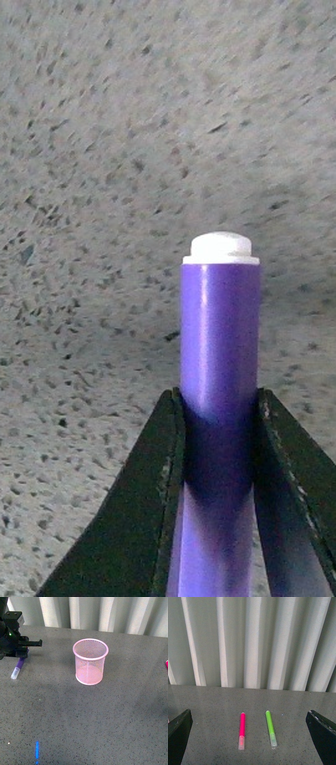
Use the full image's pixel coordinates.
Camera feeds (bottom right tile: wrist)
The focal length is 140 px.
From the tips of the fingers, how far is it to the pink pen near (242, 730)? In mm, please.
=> approx 341 mm
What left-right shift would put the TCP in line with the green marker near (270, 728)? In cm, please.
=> I'd say 10.0 cm to the right.
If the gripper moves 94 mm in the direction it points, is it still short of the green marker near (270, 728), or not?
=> Yep
